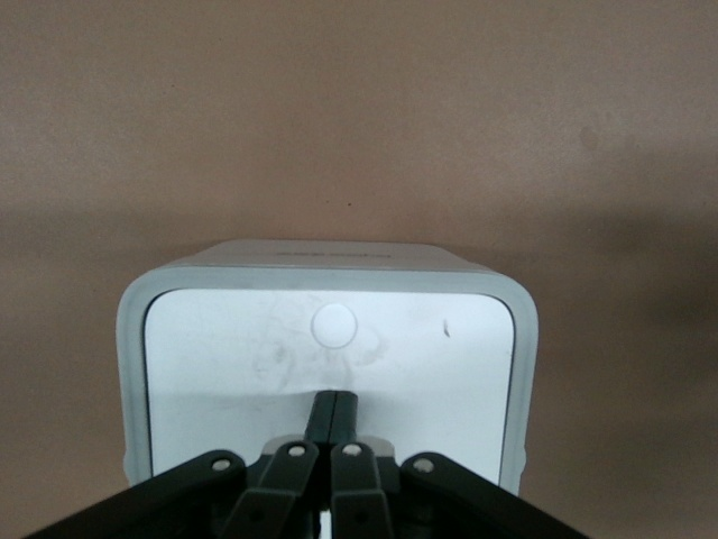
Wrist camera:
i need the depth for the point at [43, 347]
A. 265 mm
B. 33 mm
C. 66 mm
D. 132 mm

A

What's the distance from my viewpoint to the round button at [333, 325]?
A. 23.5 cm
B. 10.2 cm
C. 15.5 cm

C

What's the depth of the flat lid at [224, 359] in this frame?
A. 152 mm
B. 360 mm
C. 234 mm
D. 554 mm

A

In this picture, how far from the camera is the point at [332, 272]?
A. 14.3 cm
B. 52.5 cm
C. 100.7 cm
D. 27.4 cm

A

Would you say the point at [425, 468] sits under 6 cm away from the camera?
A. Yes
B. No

B

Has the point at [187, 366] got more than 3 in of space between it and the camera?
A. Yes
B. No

A

